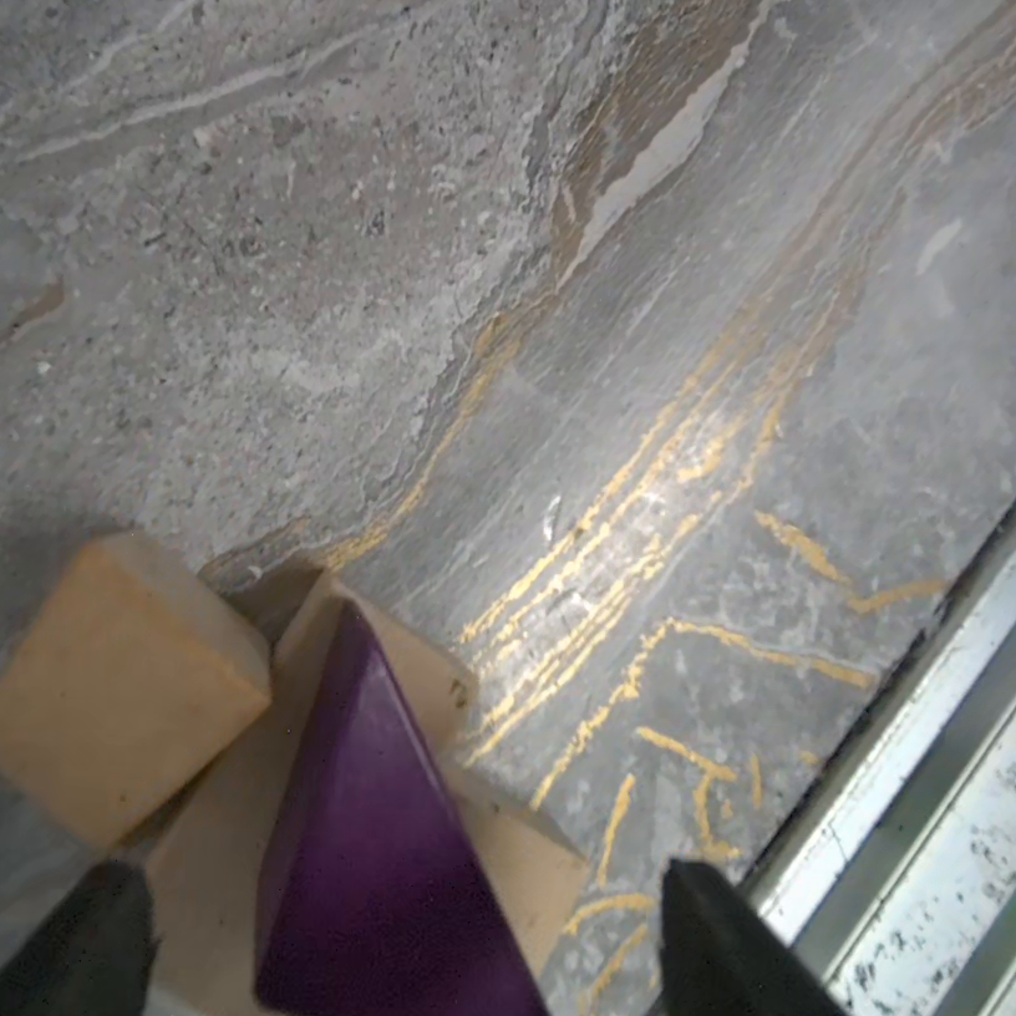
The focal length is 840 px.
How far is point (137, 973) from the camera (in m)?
0.093
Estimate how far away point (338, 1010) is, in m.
0.095
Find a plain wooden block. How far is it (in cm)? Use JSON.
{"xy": [131, 690], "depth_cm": 10.9}
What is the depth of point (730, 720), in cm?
15.0
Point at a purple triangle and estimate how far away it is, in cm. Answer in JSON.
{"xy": [389, 944], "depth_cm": 9.6}
